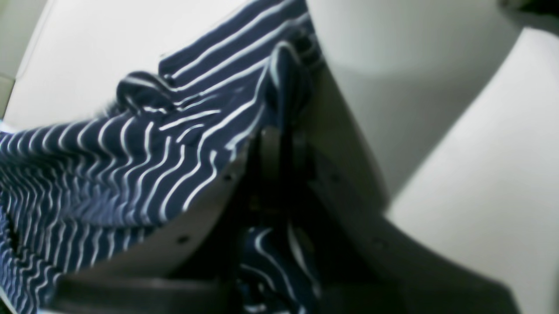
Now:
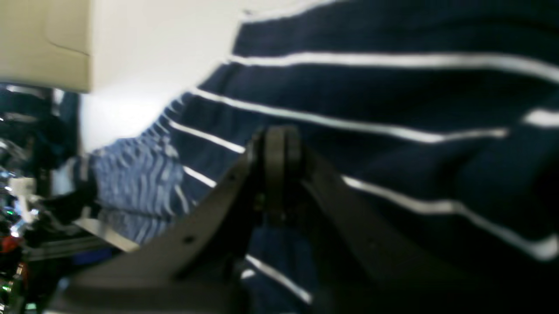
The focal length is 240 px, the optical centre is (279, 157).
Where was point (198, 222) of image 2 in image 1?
on the gripper
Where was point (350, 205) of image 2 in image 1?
on the gripper
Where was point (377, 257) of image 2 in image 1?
on the gripper
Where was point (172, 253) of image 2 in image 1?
on the gripper
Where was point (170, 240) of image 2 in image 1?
on the gripper
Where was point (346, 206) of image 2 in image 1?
on the gripper
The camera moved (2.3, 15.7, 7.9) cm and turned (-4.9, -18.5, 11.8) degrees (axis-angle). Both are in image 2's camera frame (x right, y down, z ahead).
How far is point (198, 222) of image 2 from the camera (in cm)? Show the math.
In image 1: it moves with the camera, so can't triangulate
Estimated depth ≈ 6.5 cm
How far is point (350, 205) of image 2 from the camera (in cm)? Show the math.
In image 1: it moves with the camera, so can't triangulate
Estimated depth ≈ 7.1 cm
